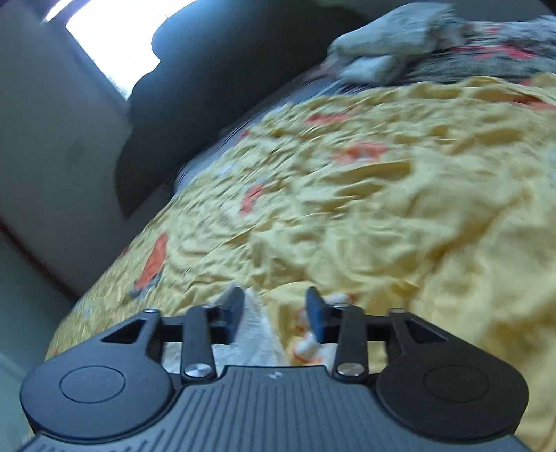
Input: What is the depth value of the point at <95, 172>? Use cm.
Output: Approx. 115.9 cm
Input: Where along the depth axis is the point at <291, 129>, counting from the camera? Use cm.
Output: Approx. 49.7 cm
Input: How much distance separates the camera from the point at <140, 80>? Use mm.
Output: Approx. 1033 mm
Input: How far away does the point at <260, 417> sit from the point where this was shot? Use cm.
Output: Approx. 4.0 cm
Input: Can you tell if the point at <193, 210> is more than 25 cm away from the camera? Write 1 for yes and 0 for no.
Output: 1
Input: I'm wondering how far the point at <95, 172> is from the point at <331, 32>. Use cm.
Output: Approx. 163.0 cm
